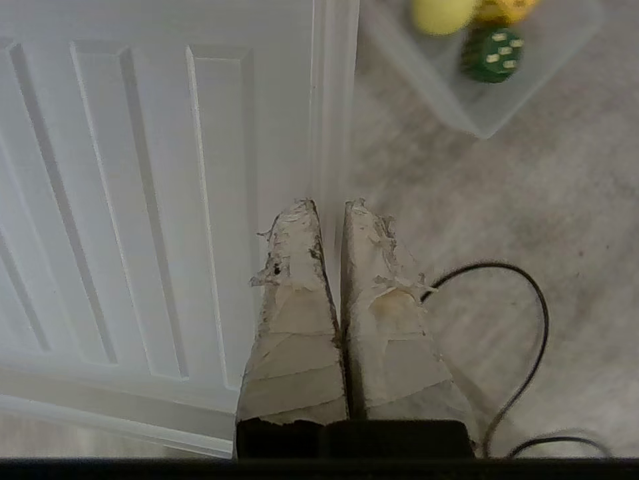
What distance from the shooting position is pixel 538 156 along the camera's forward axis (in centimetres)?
57.4

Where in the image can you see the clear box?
[483,113]

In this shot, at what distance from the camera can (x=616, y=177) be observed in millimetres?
606

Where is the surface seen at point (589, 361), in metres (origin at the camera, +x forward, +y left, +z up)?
(0.668, -0.406, -0.183)

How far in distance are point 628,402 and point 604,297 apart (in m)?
0.20

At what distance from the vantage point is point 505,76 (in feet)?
1.63

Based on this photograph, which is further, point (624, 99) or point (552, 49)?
point (624, 99)

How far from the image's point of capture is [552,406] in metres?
0.68

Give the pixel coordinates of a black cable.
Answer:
(546,322)

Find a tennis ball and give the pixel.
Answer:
[440,13]

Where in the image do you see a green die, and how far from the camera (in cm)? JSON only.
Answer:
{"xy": [489, 57], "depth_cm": 48.4}

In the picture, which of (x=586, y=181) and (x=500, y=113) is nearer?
(x=500, y=113)

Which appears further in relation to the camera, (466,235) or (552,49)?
(466,235)

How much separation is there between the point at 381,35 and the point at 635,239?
0.47 metres

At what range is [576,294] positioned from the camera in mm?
634

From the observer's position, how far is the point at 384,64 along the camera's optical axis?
19.91 inches

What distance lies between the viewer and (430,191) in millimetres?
551

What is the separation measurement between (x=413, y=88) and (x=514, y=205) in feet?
0.68

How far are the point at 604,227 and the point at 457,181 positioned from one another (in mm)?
237

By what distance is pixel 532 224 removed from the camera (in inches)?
23.33

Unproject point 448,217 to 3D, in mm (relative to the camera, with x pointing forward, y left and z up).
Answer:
(564, -165, 29)
